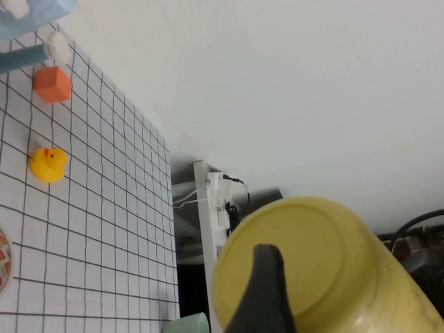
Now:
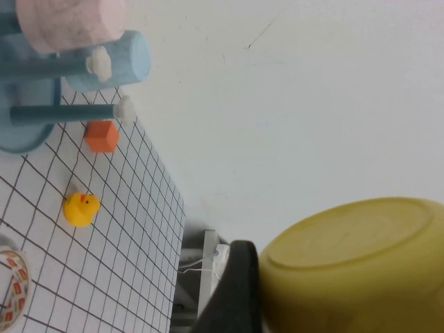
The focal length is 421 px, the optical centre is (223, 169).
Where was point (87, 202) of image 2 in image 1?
[51, 155]
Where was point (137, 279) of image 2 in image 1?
[131, 221]
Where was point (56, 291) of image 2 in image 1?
[45, 248]
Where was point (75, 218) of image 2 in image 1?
[45, 175]
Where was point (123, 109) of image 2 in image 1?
[54, 46]
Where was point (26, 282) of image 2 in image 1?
[7, 246]
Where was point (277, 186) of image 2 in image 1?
[253, 102]
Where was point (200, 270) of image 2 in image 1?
[196, 201]
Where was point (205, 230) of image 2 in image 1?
[193, 162]
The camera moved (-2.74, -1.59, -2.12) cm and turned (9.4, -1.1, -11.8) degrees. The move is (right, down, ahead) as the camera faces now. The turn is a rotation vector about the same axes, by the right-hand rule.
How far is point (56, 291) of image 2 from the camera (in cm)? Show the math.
Match in image 1: (45, 248)
Lens distortion: small
Without the rotation = (45, 248) rotated by (-9.4, 1.1, 11.8) degrees = (28, 282)
Parallax in x = 28 - 56 = -28 px
Pixels from centre = 28 - 223 = -195 px
Depth = (focal length * move right - pixels from centre * move ahead) / parallax = (421 * (-2.74) - (-195) * (-2.12)) / (-28) = (-1153.54 - 413.4) / (-28) = -1566.94 / (-28) = 56.0 cm
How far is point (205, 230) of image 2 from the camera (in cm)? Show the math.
Match in image 1: (193, 162)
Lens distortion: small
Without the rotation = (193, 162) rotated by (-9.4, 1.1, 11.8) degrees = (196, 226)
Parallax in x = 196 - 205 = -9 px, too small to triangulate
Depth by eye: about 126.5 cm
